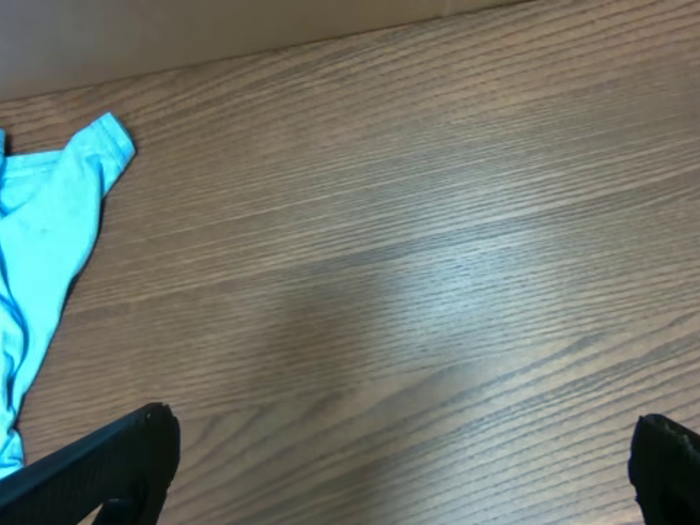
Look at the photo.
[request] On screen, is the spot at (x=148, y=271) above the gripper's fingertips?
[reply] Yes.
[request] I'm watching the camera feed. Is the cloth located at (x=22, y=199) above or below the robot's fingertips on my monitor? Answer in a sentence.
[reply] In the image, the cloth located at (x=22, y=199) is above the robot's fingertips.
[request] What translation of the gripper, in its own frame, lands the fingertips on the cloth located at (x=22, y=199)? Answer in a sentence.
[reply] The TCP reaches the cloth located at (x=22, y=199) after a tool-frame translation of 273mm to the left, 32mm down and 246mm forward.
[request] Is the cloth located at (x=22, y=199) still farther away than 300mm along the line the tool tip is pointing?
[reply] no
